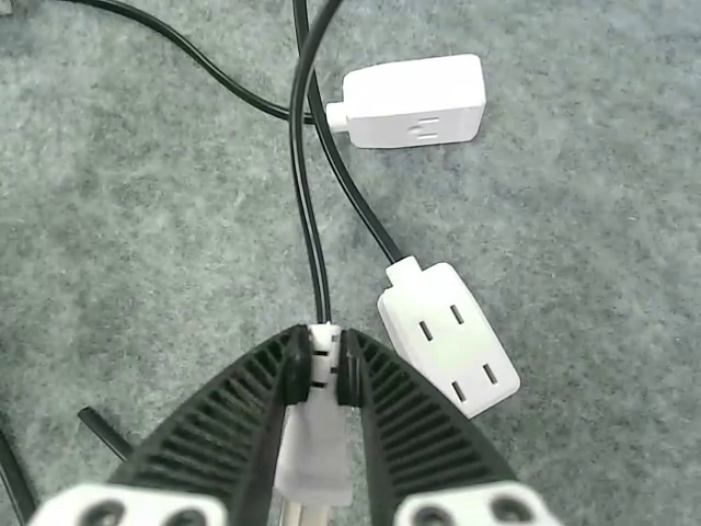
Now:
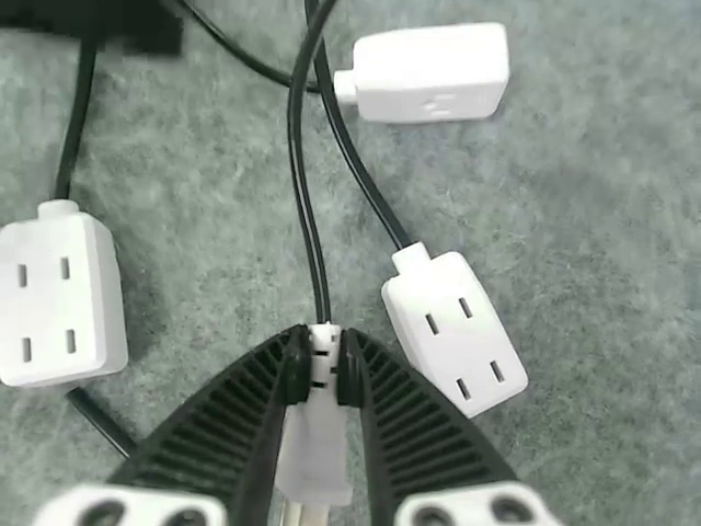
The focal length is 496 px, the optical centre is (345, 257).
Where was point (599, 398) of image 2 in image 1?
[592, 401]
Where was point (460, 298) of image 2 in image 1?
[452, 305]
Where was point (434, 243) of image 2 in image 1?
[425, 258]
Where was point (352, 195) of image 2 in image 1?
[346, 216]
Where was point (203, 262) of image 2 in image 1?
[208, 282]
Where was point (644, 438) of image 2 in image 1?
[639, 439]
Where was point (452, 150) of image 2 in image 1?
[438, 172]
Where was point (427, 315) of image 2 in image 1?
[421, 322]
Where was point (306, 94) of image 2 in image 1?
[303, 121]
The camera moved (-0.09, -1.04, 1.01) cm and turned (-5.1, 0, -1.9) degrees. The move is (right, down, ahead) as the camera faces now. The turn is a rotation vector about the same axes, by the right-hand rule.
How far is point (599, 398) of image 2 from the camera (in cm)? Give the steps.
Match in image 1: (592, 401)
Lens distortion: small
Corrected for the turn = (592, 401) rotated by (5.1, 0, 1.9) degrees = (582, 362)
Parallax in y = 362 - 398 = -36 px
Pixels from centre = 362 - 257 = 105 px
Depth = (focal length * move down - pixels from centre * move ahead) / parallax = (496 * (-1.04) - 105 * 1.01) / (-36) = (-515.84 - 106.05) / (-36) = -621.89 / (-36) = 17.3 cm
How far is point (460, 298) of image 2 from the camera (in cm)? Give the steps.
Match in image 1: (452, 305)
Lens distortion: small
Corrected for the turn = (452, 305) rotated by (5.1, 0, 1.9) degrees = (451, 264)
Parallax in y = 264 - 298 = -34 px
Pixels from centre = 264 - 257 = 7 px
Depth = (focal length * move down - pixels from centre * move ahead) / parallax = (496 * (-1.04) - 7 * 1.01) / (-34) = (-515.84 - 7.07) / (-34) = -522.91 / (-34) = 15.4 cm
